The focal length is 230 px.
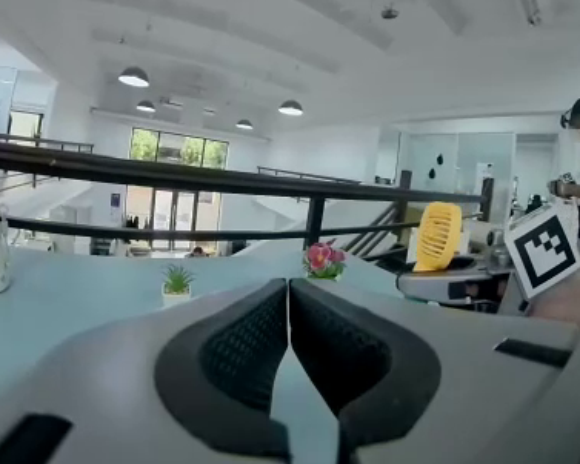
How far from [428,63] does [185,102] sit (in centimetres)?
570.5

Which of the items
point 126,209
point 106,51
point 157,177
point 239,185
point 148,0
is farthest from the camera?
point 126,209

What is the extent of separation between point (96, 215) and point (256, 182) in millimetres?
7069

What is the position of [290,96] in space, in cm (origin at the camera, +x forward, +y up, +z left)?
(560.0, 368.7, -1.6)

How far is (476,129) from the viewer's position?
382.7cm

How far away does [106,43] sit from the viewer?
114.30 inches

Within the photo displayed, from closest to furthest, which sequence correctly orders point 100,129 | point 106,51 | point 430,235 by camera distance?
point 430,235 < point 106,51 < point 100,129

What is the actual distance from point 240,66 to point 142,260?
528.5 centimetres

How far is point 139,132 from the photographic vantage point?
5.016 m

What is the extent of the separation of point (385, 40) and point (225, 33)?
9.803 ft

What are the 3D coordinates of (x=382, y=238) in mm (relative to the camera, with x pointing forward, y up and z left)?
(3948, -162, -1578)

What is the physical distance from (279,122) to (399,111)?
11.265 feet

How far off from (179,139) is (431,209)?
21.308ft

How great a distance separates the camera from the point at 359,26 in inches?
109.84

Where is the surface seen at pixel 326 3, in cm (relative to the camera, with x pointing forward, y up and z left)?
(238.4, 336.2, -60.7)

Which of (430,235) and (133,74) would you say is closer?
(430,235)

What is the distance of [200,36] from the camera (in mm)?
3172

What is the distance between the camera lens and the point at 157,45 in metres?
3.234

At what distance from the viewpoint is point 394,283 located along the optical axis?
721mm

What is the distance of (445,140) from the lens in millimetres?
4432

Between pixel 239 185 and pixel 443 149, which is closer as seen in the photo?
pixel 239 185

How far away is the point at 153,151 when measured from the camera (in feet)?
17.348

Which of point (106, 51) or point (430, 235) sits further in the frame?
point (106, 51)
